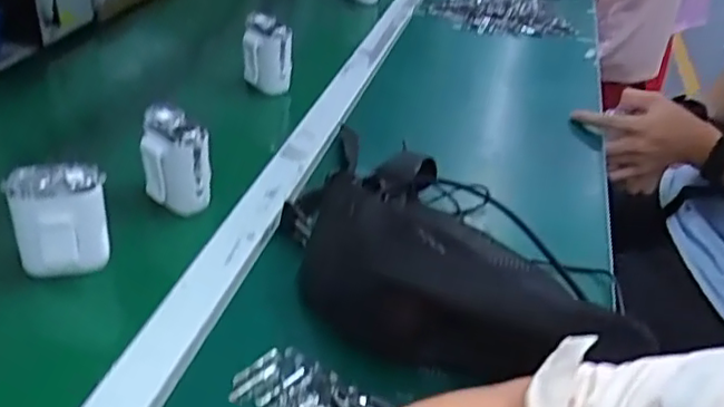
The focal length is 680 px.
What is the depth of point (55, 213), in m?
0.520
